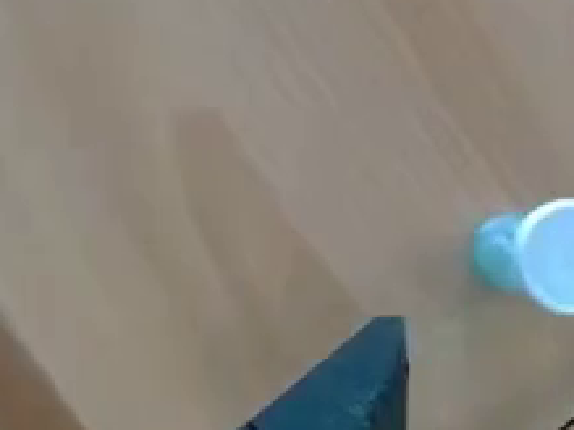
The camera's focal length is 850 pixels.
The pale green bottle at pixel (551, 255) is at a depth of 18.9 centimeters.
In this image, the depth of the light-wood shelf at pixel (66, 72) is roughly 25.2 centimeters.
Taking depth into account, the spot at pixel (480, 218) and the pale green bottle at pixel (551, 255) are 6.4 centimeters apart.
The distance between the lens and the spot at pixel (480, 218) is 25.2 centimeters.
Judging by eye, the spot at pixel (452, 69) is 25.3 centimeters from the camera.
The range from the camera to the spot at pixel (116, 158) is 25.1 centimeters.
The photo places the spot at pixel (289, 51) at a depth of 25.3 centimeters.
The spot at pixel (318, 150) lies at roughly 25.2 centimeters from the camera.
